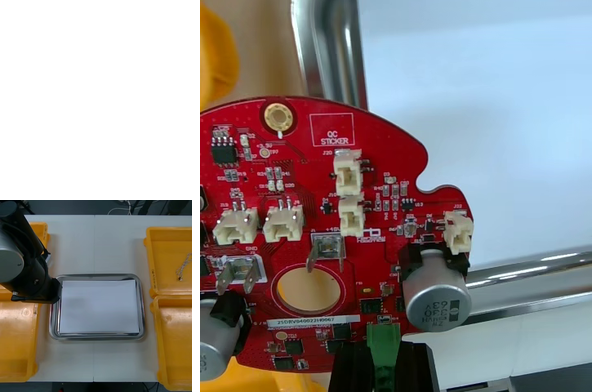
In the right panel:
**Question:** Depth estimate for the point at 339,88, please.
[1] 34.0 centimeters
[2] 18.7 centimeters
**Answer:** 2

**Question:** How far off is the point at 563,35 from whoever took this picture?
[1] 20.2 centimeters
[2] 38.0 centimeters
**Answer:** 1

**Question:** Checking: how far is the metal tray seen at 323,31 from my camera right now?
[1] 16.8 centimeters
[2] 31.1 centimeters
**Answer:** 1

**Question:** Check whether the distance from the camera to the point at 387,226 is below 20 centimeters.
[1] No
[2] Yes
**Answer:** 2

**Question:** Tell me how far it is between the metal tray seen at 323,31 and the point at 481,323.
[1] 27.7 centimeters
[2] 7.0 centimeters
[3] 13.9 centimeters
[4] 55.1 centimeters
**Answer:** 1

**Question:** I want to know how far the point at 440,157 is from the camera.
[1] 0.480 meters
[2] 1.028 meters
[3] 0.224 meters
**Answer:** 3

